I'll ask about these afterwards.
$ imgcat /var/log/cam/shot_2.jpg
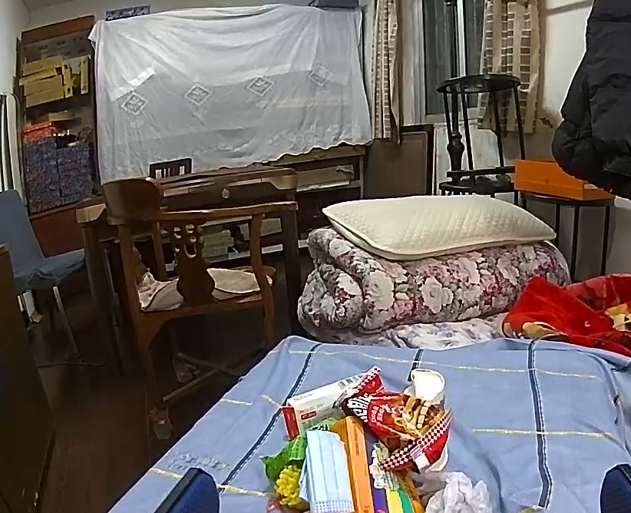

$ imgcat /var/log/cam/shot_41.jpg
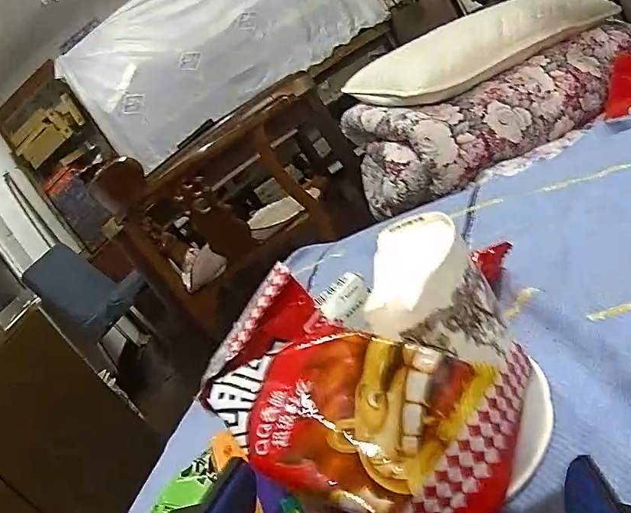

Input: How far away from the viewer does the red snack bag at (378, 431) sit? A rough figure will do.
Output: 0.1 m.
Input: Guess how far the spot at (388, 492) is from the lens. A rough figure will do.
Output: 0.1 m.
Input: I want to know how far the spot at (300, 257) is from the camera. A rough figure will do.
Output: 0.5 m.
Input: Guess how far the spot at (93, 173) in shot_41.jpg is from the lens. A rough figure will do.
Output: 3.1 m.
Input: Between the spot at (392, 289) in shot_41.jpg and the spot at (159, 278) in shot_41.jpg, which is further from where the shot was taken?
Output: The spot at (159, 278) in shot_41.jpg.
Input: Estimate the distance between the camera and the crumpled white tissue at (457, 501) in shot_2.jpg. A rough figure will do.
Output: 0.3 m.
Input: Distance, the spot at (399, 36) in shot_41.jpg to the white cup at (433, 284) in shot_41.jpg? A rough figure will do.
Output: 3.2 m.
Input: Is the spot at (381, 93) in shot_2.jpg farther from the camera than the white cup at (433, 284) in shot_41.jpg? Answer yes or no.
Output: Yes.
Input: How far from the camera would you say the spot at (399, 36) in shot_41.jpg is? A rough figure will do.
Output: 2.9 m.
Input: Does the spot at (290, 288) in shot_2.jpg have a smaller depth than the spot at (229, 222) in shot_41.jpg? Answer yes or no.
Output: No.
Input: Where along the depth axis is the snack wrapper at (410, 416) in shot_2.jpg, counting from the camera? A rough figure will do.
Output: 0.4 m.
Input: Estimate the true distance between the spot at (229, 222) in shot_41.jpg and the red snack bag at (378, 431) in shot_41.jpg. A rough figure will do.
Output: 1.0 m.
